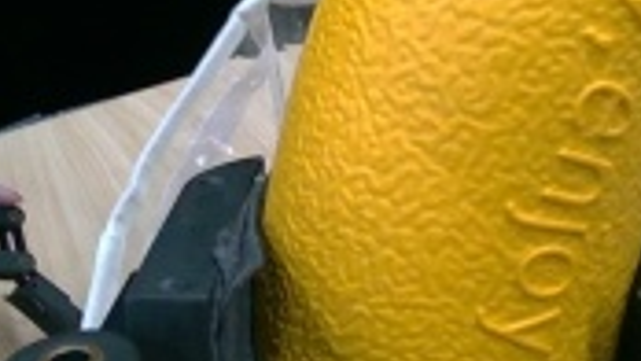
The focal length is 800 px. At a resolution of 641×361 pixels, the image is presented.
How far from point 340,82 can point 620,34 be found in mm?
26

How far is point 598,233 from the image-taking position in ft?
0.24

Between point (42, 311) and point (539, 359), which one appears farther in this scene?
point (42, 311)

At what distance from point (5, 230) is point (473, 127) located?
1.142 ft

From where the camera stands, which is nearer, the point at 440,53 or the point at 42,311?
the point at 440,53

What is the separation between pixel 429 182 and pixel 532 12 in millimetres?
17

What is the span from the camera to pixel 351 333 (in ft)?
0.26

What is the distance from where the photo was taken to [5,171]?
0.55 meters

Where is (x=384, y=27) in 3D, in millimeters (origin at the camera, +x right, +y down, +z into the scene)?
(6, -14, 72)

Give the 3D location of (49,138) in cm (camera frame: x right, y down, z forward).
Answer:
(-18.9, -3.0, 57.3)

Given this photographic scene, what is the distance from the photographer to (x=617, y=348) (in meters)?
0.08

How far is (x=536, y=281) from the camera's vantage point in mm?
73

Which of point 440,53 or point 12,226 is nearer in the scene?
point 440,53

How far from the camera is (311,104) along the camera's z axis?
80 mm

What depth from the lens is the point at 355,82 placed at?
7.5 centimetres

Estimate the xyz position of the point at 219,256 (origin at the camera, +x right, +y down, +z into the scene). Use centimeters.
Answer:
(-1.0, 0.7, 8.0)

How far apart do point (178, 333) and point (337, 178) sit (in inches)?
0.80

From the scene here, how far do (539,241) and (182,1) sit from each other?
137.2 cm

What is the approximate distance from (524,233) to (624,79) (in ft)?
0.05

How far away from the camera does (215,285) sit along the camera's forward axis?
75mm

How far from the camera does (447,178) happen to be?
0.07m
